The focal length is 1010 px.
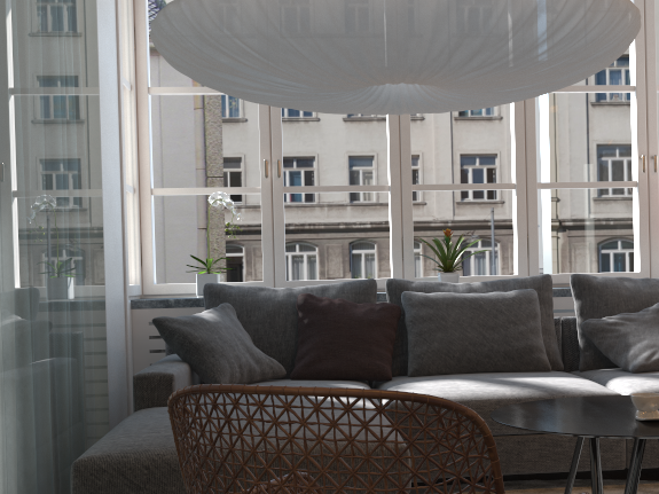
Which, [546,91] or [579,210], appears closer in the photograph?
[546,91]

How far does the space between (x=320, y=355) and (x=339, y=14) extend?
2.30m

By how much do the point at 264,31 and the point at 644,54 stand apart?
138 inches

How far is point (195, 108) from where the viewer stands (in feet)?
205

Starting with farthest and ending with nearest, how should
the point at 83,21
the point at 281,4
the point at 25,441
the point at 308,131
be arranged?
the point at 308,131 > the point at 83,21 > the point at 25,441 > the point at 281,4

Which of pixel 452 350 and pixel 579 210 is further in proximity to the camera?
pixel 579 210

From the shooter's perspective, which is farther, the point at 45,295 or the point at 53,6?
the point at 53,6

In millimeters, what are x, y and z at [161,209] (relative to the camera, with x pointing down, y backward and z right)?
(-2262, -62834, -10144)

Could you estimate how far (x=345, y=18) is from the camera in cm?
252

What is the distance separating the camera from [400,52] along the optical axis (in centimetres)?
263

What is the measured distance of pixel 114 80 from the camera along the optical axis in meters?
4.86

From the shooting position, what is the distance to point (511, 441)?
3.92 metres

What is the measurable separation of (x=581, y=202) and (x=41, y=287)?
53.0 m

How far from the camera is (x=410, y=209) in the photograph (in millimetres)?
5463

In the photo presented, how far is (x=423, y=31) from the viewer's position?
8.35 feet

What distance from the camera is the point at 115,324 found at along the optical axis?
4670 millimetres

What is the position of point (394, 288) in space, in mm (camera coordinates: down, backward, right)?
(199, -4873, 315)

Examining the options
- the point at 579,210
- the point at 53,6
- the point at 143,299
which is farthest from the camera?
the point at 579,210

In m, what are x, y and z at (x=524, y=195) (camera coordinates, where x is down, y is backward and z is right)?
(-0.28, -5.48, 1.06)

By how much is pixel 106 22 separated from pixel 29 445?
2.22m

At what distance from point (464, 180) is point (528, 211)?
54.1 m

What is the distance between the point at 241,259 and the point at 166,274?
455 cm

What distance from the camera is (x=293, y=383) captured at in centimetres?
438
